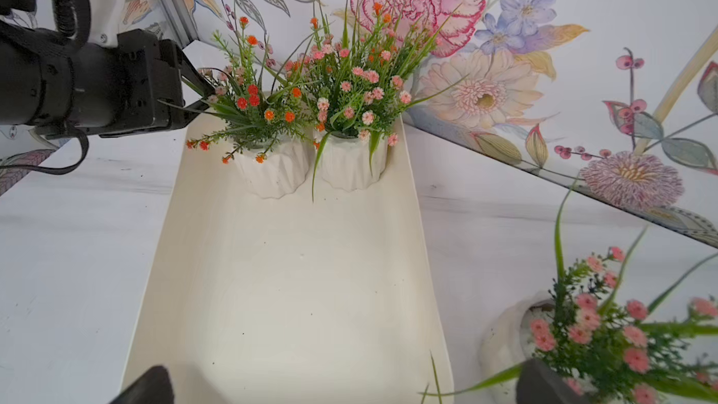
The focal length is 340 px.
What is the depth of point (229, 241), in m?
0.412
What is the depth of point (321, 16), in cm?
46.1
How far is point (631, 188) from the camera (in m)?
0.384
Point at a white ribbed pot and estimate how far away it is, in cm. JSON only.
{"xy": [273, 177], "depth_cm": 40.6}
